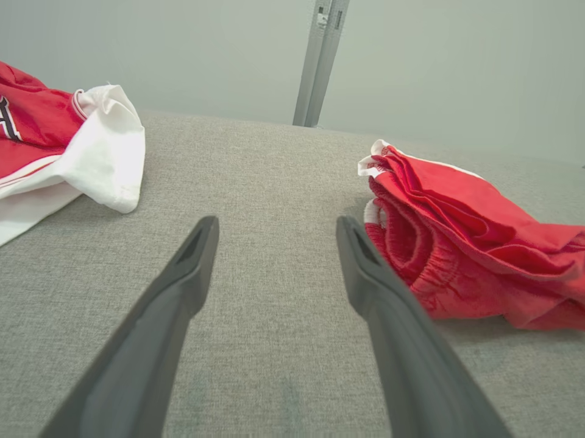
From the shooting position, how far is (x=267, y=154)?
13.03 inches

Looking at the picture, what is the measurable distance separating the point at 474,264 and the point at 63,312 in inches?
9.36

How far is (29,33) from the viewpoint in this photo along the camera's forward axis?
540mm

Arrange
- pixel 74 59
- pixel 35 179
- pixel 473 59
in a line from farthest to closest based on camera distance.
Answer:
1. pixel 473 59
2. pixel 74 59
3. pixel 35 179

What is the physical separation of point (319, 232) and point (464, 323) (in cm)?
11.7

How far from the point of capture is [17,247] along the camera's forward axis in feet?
0.589

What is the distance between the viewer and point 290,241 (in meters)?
0.231

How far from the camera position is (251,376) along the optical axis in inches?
6.23

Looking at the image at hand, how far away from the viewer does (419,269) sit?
201 millimetres

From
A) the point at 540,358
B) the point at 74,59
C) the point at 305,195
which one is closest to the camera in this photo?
the point at 540,358

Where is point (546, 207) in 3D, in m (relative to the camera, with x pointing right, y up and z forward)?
(0.301, 0.013, 0.364)

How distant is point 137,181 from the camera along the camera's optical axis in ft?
0.734

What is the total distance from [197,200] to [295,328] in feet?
0.436

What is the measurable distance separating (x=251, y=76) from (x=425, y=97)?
0.453 meters

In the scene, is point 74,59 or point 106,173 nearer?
point 106,173

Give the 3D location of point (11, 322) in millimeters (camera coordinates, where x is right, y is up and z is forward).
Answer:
(-154, -58, 147)

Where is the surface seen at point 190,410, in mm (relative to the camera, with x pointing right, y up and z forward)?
(-50, -94, 142)

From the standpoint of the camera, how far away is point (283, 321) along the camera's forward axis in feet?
0.602

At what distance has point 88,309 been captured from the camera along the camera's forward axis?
0.529 feet

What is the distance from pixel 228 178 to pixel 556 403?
283mm

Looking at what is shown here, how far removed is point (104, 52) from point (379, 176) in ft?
2.250

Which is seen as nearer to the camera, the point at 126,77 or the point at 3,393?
the point at 3,393

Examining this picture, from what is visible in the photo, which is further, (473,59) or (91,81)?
(473,59)
